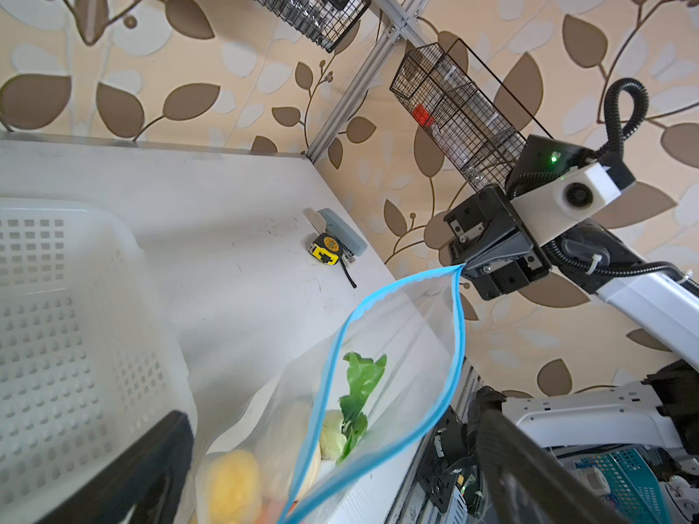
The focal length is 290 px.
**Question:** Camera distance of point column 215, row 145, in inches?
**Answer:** ~26.4 inches

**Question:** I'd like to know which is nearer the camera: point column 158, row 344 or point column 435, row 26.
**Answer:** point column 158, row 344

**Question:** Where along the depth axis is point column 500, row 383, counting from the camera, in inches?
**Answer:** ~32.2 inches

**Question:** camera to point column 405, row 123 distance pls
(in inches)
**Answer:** ~31.5 inches

